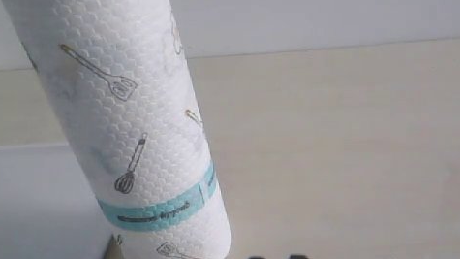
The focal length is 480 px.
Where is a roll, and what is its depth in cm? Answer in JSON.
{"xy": [91, 14], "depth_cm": 22.6}
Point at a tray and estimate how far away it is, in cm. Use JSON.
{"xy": [42, 234], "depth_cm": 40.2}
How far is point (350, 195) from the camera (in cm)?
40.6
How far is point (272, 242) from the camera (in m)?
0.371
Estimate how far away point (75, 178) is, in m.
0.463
